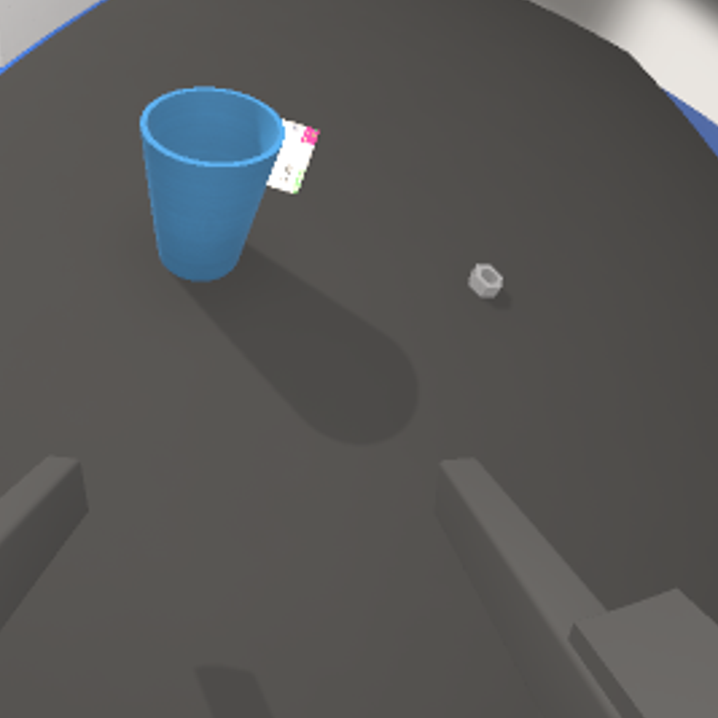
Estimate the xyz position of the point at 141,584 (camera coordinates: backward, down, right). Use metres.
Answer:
(-0.169, 0.092, -0.082)

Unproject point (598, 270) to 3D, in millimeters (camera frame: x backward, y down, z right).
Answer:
(-378, -68, 201)

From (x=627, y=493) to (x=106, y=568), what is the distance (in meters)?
0.278

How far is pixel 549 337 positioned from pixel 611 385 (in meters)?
0.057

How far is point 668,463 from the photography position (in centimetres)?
29.0

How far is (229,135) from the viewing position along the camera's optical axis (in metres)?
0.228

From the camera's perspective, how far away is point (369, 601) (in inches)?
7.70

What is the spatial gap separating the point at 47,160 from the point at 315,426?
0.801 feet

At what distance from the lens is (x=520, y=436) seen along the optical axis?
0.264 metres

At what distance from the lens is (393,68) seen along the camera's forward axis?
18.55 inches

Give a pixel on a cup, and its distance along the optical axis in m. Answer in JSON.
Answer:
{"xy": [208, 192], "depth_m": 0.191}

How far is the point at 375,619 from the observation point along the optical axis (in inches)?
7.55

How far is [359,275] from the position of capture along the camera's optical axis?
0.948 feet

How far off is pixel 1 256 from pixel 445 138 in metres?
0.369

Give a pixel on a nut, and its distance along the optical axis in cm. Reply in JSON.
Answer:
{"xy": [488, 275], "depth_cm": 31.8}

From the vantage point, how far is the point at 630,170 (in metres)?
0.533
